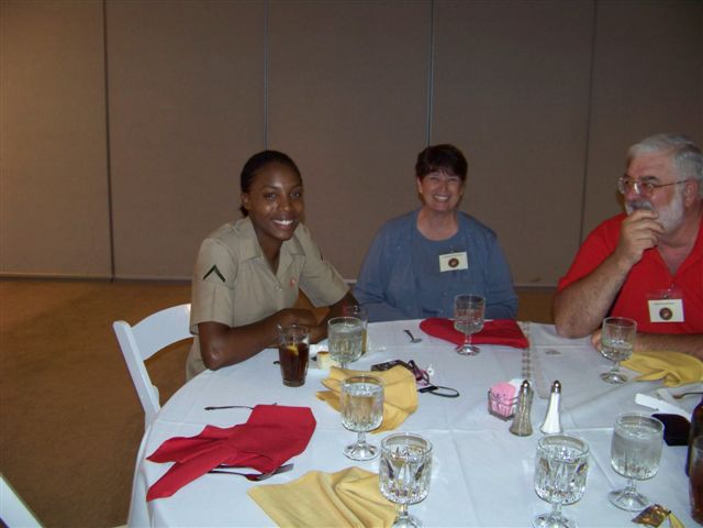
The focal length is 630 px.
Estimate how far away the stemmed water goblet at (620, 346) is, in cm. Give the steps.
Endpoints: (621, 317), (611, 383)
Real size ~ 19.2 cm
Size in pixels = sqrt((621 - 611)**2 + (383 - 317)**2) = 67 px
Depth = focal length * real size / size in pixels = 630 * 19.2 / 67 = 180.5 cm
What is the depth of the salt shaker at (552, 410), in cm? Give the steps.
Endpoints: (553, 380), (553, 434)
Real size ~ 12.4 cm
Size in pixels = 434 - 380 = 54 px
Depth = focal length * real size / size in pixels = 630 * 12.4 / 54 = 144.7 cm
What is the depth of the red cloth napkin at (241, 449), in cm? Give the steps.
Endpoints: (148, 460), (316, 422)
Real size ~ 36.6 cm
Size in pixels = sqrt((316 - 148)**2 + (460 - 422)**2) = 172 px
Depth = focal length * real size / size in pixels = 630 * 36.6 / 172 = 134.1 cm
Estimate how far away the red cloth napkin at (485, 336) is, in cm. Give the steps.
Endpoints: (420, 329), (525, 334)
Real size ~ 35.6 cm
Size in pixels = sqrt((525 - 420)**2 + (334 - 329)**2) = 105 px
Depth = focal length * real size / size in pixels = 630 * 35.6 / 105 = 213.6 cm
